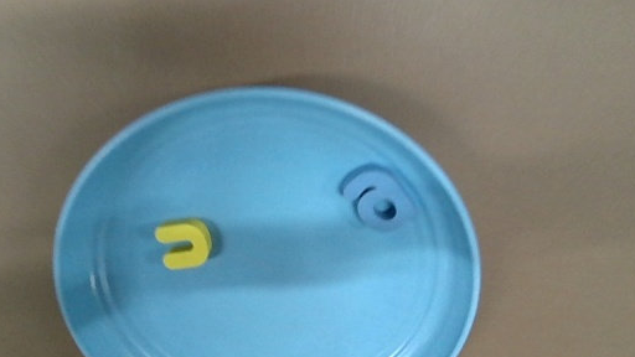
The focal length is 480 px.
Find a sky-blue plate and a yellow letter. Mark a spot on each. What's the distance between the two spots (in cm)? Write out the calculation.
Sky-blue plate: pixel (259, 135), depth ≈ 21.4 cm
Yellow letter: pixel (205, 244), depth ≈ 23.2 cm
Gap in the image plane ≈ 5.7 cm
Depth gap = 23.2 − 21.4 = 1.8 cm
Total distance = √(gap in the image plane² + depth gap²) = √(5.7² + 1.8²) = 6.0 cm
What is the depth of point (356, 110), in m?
0.19
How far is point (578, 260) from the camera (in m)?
0.24
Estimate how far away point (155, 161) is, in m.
0.21
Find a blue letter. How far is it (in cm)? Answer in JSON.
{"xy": [378, 202], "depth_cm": 22.4}
